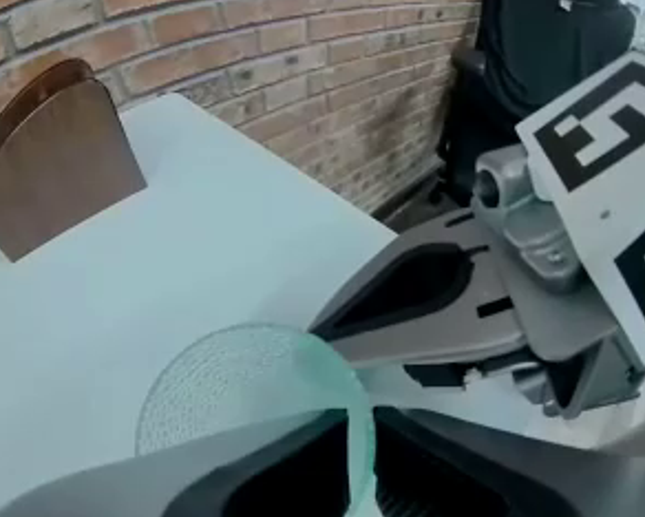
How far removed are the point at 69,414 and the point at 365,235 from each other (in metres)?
0.27

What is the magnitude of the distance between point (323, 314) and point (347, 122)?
76.6 centimetres

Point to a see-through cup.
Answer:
[226,389]

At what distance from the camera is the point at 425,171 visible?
135.2 centimetres

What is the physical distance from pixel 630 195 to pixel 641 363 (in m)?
0.06

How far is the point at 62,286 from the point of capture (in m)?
0.25

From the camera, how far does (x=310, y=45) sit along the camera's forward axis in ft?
1.97

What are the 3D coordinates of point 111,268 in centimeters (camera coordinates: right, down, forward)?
(-18.0, 0.9, 26.5)

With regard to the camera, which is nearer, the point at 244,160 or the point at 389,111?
the point at 244,160

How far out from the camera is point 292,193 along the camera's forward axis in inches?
12.69

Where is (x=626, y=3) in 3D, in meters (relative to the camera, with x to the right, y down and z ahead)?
(0.960, -0.846, 0.648)

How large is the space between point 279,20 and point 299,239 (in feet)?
1.56

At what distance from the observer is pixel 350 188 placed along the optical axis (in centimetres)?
100.2

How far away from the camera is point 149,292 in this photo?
0.825ft

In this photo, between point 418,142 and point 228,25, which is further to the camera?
point 418,142

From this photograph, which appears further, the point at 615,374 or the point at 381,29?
the point at 381,29

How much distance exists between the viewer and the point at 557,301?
0.299ft

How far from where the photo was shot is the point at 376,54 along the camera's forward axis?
2.439 ft
